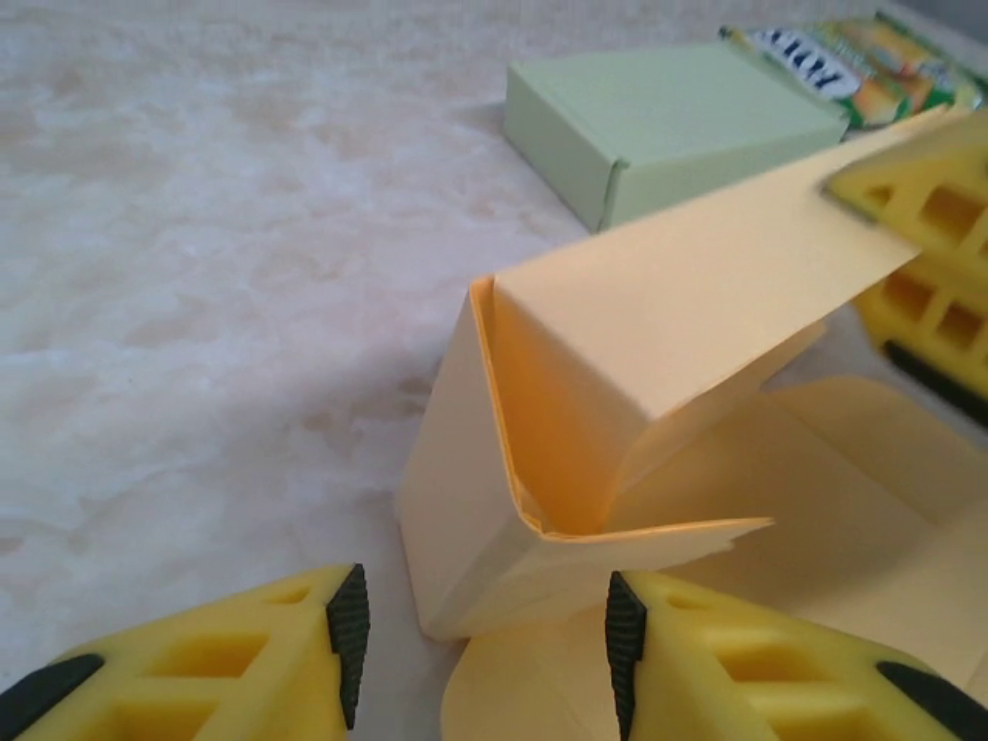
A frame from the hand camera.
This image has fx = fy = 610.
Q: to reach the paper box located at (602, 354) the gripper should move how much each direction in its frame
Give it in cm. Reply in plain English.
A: To get to the paper box located at (602, 354): 1.8 cm right, 3.3 cm up and 1.8 cm forward.
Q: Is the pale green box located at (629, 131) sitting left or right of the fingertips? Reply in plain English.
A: Looks like right.
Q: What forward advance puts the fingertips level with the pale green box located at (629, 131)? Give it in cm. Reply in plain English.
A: I'd say 23.6 cm.
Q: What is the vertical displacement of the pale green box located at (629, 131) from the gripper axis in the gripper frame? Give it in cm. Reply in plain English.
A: It's 5.0 cm up.
